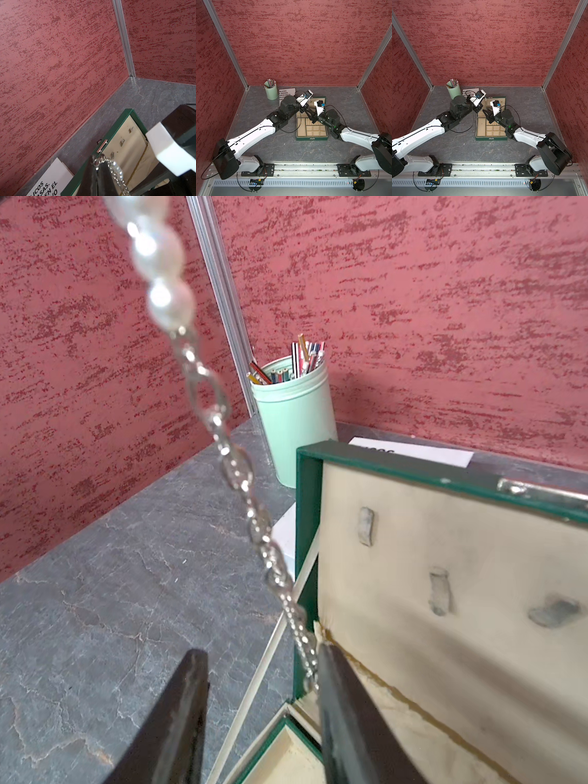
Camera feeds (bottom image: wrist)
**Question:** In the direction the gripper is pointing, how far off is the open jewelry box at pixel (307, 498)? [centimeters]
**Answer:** 10.9

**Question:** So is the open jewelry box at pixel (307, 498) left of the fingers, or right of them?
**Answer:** right

